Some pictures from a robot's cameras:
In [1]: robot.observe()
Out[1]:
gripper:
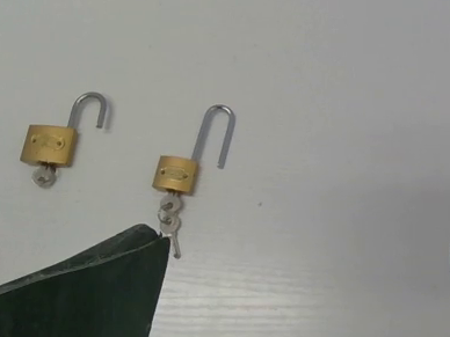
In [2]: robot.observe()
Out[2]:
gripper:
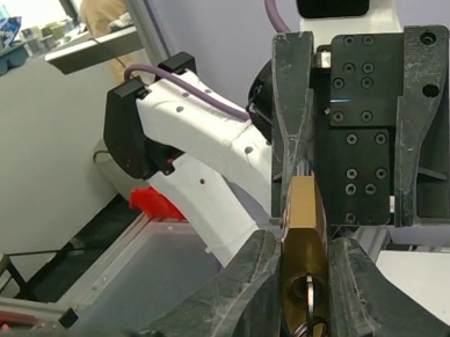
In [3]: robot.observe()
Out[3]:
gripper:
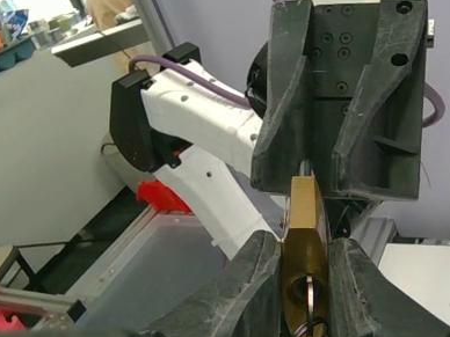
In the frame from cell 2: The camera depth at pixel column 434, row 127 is 234mm.
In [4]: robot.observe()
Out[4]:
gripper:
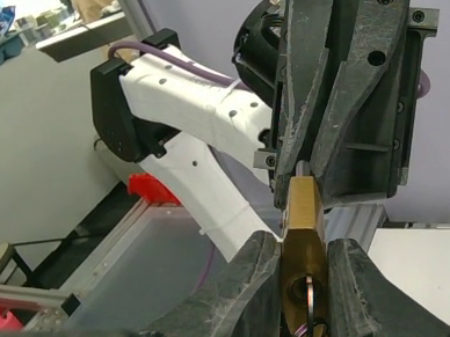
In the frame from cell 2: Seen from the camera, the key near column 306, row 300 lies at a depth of 127mm.
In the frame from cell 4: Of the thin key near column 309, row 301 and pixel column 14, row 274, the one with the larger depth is pixel column 14, row 274.
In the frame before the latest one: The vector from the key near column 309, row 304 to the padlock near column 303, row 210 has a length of 25mm.
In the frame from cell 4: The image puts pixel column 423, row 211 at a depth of 789mm.
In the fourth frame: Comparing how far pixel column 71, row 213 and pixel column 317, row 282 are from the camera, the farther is pixel column 71, row 213.
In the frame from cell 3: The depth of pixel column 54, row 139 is 2619mm.
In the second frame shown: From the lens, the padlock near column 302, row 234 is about 129mm away.
